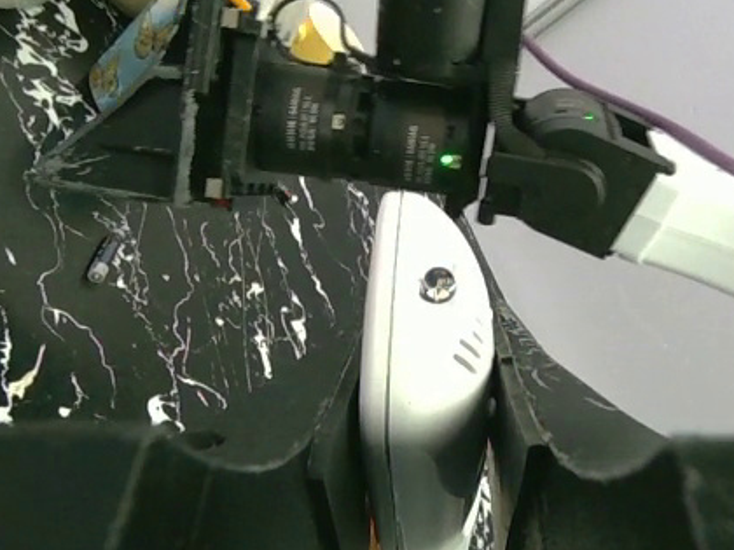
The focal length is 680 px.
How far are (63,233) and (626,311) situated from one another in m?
0.694

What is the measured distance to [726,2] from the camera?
0.831m

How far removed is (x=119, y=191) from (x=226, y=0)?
0.336 feet

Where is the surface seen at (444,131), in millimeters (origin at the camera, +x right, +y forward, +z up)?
(37, 318, 68)

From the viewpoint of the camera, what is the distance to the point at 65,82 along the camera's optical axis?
1.672 ft

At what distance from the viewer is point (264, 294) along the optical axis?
21.88 inches

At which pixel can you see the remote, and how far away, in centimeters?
[423,323], 9.6 centimeters

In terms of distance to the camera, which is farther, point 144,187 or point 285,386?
point 144,187

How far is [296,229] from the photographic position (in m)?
0.633

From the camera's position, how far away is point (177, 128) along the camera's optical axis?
12.71 inches

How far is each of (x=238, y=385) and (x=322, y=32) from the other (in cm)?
35.4

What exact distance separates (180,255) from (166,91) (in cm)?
20.4

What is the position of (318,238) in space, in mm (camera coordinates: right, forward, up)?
(-44, 654, 35)

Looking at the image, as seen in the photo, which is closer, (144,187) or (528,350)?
(528,350)

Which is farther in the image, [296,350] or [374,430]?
[296,350]

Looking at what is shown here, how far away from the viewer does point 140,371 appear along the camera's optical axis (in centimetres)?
43.3

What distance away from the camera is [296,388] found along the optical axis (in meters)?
0.095

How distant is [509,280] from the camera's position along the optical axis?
98.9 cm
